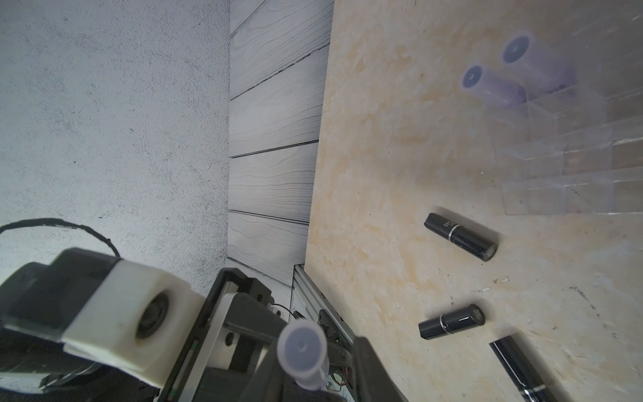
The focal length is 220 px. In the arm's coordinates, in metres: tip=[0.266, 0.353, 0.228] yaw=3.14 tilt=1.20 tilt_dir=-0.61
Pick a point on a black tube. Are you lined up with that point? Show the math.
Black tube: pixel (454, 232)
Spot straight below the gripper: (552, 293)
Gap right in the picture ≈ -0.068 m
Gap up in the picture ≈ 0.048 m
Picture right, in the arm's axes = (cos(yaw), sin(yaw)) = (cos(3.14), sin(3.14)) = (-1.000, 0.002)
Picture up, in the arm's axes = (-sin(yaw), cos(yaw)) = (-0.002, -1.000)
Move = gap right × picture right + gap up × picture up = -0.068 × (-1.000, 0.002) + 0.048 × (-0.002, -1.000) = (0.068, -0.048) m
New position = tip + move = (0.266, 0.353) + (0.068, -0.048) = (0.334, 0.305) m
Length of the move = √(0.068² + (-0.048)²) = 0.083 m
Lined up (within 0.02 m)? 0.083 ≥ 0.02, so no
